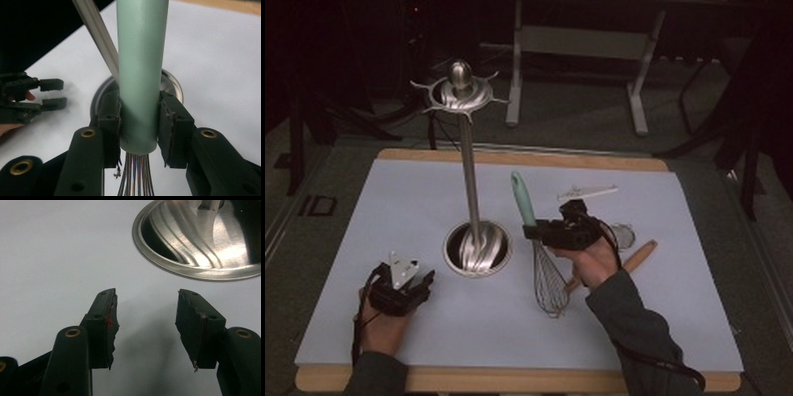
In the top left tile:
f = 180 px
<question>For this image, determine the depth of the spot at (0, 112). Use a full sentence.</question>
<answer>The estimated depth of the spot at (0, 112) from the camera is 23.9 cm.</answer>
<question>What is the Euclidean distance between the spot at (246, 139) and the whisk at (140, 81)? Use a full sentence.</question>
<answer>The straight-line distance between the spot at (246, 139) and the whisk at (140, 81) is 18.4 cm.</answer>
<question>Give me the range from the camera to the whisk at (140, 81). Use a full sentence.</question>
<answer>The whisk at (140, 81) is at a depth of 8.6 cm.</answer>
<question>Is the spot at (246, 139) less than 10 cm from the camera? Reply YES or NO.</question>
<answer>NO.</answer>
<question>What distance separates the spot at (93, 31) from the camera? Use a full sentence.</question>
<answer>The z-distance from the camera to the spot at (93, 31) is 17.0 cm.</answer>
